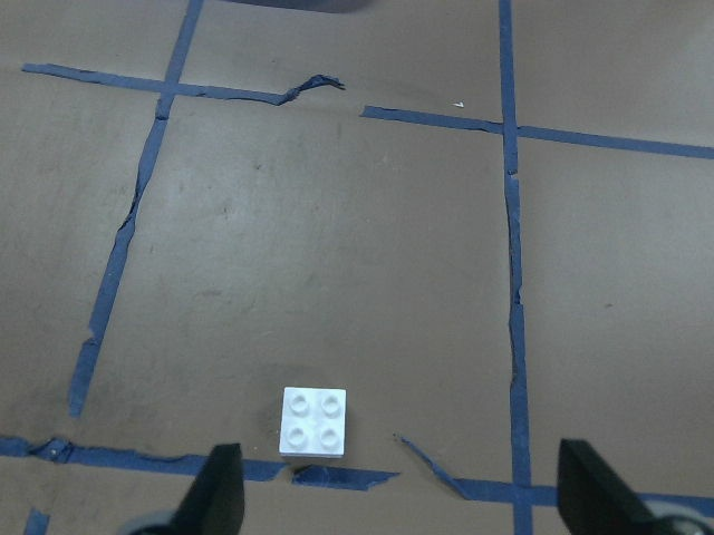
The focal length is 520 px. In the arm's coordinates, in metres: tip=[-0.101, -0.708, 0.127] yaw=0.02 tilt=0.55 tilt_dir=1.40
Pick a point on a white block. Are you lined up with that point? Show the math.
White block: pixel (314, 411)
Where the gripper would land: (360, 479)
Gap right in the image ~ -0.025 m
Gap up in the image ~ 0.031 m
Image right, in the arm's axes = (cos(yaw), sin(yaw)) = (cos(0.02), sin(0.02)) = (1.000, 0.020)
Image up, in the arm's axes = (-sin(yaw), cos(yaw)) = (-0.020, 1.000)
Move = gap right * image right + gap up * image up = -0.025 * (1.000, 0.020) + 0.031 * (-0.020, 1.000) = (-0.026, 0.030) m
New position = tip + move = (-0.101, -0.708) + (-0.026, 0.030) = (-0.127, -0.678) m
Length of the move = sqrt((-0.026)**2 + 0.030**2) = 0.040 m
Lined up (within 0.02 m)? 0.040 >= 0.02, so no
